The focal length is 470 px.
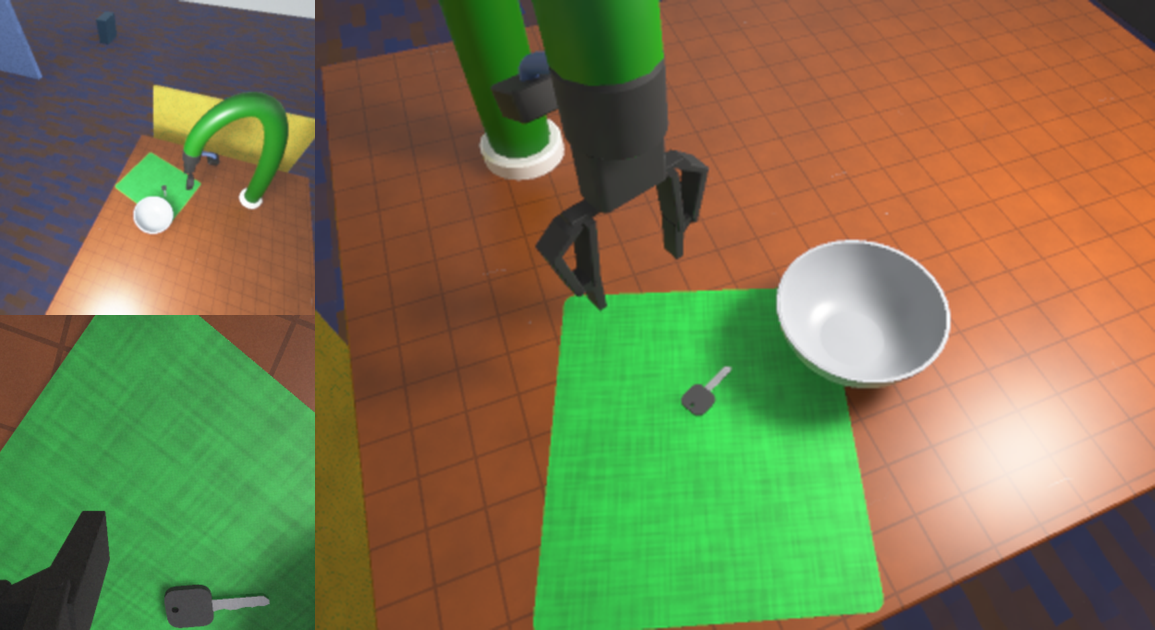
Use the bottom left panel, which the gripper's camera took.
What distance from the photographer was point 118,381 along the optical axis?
209 mm

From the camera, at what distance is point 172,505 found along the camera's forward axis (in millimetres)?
233

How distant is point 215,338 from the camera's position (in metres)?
0.197

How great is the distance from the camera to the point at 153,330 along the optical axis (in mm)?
198

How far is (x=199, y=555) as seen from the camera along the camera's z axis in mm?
244

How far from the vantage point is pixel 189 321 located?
19.5 cm

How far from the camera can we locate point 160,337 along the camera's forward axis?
7.84 inches

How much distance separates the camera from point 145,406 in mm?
213

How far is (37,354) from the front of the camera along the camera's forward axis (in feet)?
0.683
